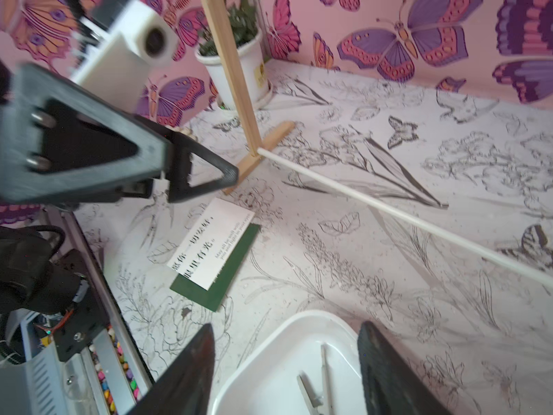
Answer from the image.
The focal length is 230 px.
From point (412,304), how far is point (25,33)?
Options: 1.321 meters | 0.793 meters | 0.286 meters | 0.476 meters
0.793 meters

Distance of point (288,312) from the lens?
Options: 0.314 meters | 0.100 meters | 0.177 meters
0.314 meters

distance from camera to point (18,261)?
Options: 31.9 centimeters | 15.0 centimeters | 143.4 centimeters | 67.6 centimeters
31.9 centimeters

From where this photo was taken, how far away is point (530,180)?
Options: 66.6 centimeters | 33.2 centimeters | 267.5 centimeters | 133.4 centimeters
33.2 centimeters

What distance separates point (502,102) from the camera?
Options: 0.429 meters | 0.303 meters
0.429 meters

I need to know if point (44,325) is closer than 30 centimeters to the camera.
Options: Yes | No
No

